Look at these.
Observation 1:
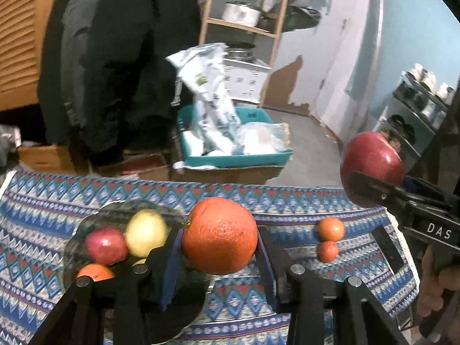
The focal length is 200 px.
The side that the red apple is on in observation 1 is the left.
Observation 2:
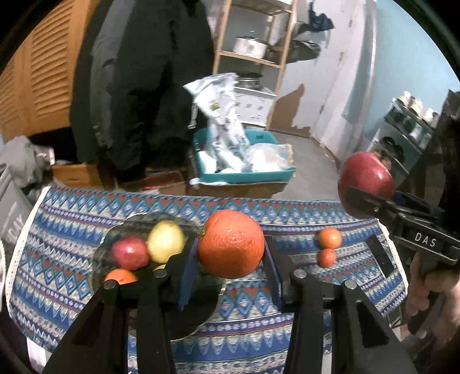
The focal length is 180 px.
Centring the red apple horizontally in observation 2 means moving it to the right.
